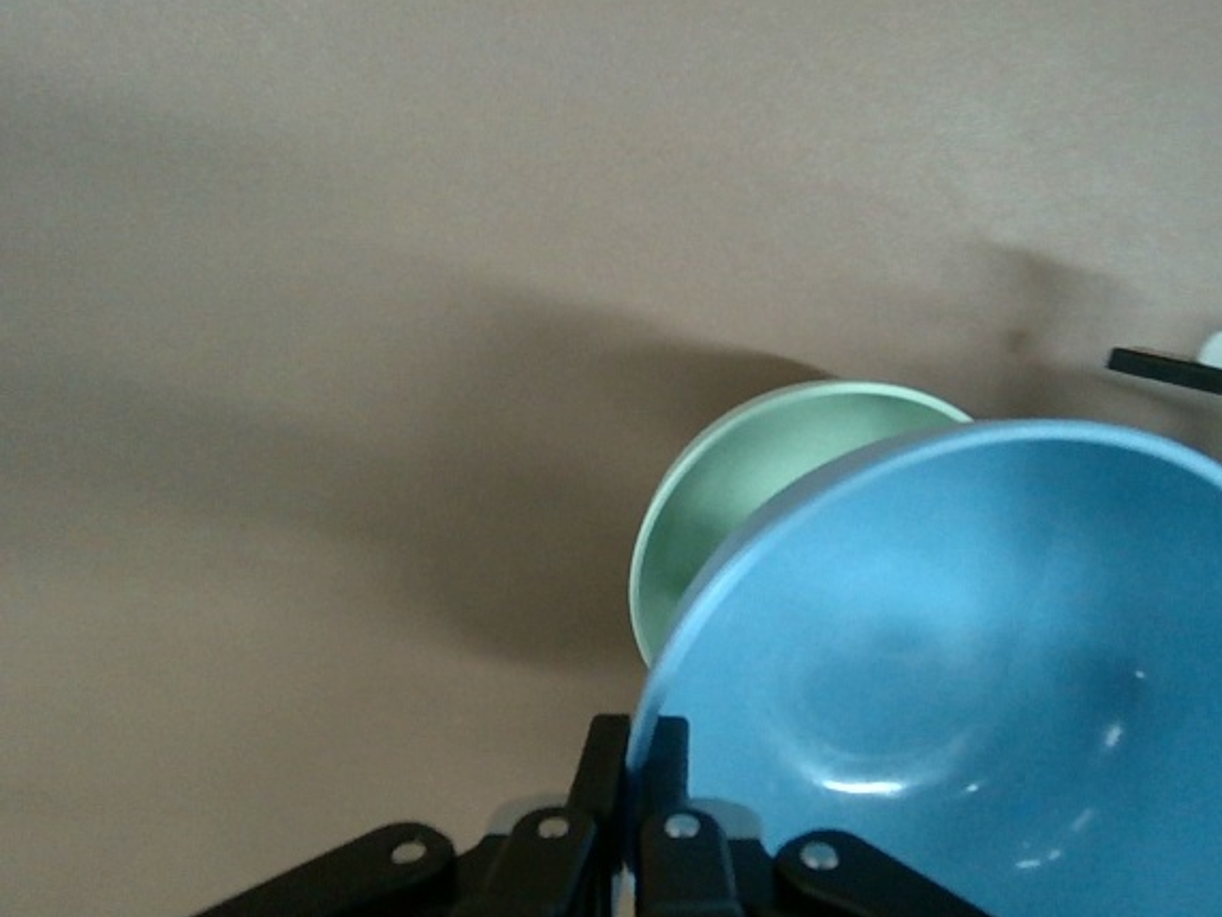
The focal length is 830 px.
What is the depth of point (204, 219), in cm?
25.4
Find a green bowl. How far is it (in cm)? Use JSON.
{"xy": [791, 430], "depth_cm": 26.3}
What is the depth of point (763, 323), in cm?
28.7
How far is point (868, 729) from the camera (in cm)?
19.5
